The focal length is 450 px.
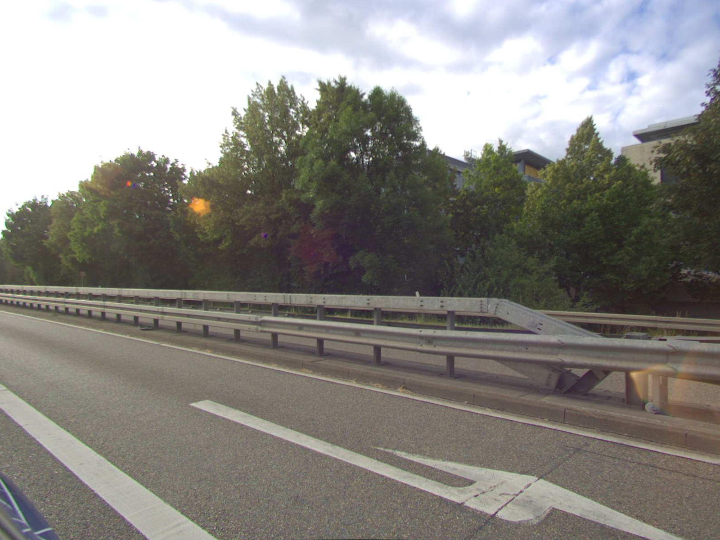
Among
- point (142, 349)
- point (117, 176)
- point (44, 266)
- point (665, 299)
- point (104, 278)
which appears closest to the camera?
point (142, 349)

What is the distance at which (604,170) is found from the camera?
23.5 m

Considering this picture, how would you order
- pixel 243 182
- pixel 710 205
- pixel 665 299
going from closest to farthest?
pixel 710 205
pixel 243 182
pixel 665 299

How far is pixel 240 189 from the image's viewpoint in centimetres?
2741

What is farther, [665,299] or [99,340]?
[665,299]

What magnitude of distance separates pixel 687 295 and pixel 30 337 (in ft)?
118

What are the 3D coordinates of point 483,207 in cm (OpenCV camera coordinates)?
(887, -441, 3227)

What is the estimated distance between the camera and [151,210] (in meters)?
39.2

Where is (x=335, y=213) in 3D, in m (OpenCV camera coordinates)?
(-1.13, -2.53, 20.55)

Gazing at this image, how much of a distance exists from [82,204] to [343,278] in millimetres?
40930

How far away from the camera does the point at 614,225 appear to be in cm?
2252

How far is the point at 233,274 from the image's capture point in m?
32.3

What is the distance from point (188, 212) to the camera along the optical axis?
30.1m

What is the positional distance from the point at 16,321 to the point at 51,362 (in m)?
10.7

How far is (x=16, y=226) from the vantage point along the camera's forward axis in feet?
201

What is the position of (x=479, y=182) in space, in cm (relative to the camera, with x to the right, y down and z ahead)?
(814, -582, 3055)

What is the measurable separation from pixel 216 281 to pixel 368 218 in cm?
1709

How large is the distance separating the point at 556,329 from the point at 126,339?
32.2 ft

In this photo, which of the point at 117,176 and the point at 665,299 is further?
the point at 117,176

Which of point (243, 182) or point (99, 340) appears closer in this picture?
point (99, 340)

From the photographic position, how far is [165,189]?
46.0 metres

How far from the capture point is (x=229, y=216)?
91.8ft

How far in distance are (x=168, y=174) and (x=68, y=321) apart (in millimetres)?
32162
